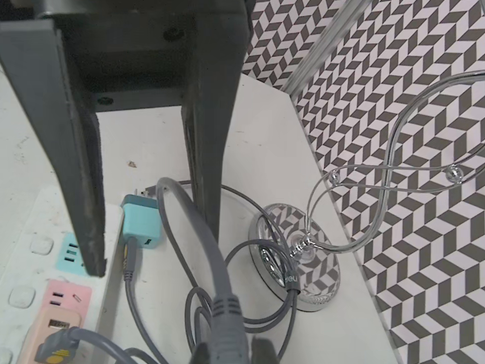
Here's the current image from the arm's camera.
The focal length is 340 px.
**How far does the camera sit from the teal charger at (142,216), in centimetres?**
36.8 centimetres

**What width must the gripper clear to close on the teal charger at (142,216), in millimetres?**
41 millimetres

